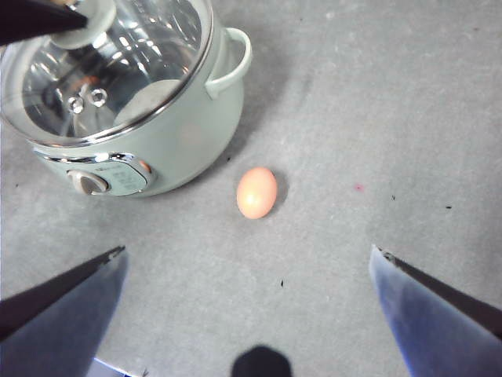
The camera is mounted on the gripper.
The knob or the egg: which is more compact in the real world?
knob
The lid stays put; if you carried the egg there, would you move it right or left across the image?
left
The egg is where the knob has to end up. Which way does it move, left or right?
right
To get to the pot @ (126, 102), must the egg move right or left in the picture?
left
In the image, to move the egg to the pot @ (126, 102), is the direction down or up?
up
